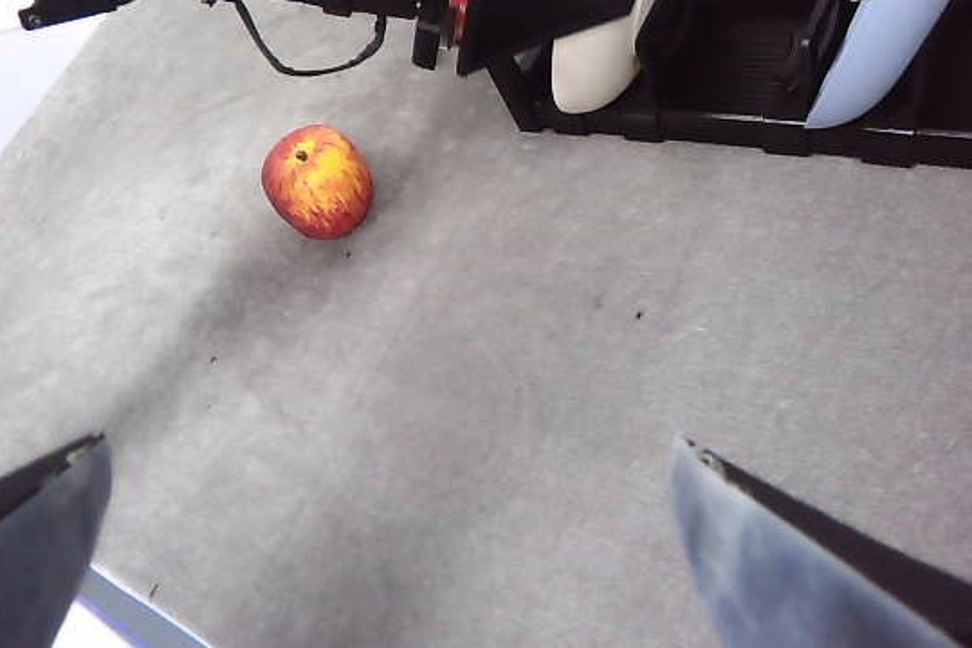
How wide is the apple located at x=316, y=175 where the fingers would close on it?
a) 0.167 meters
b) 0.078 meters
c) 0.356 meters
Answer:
b)
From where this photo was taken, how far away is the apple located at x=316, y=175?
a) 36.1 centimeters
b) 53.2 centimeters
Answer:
b)
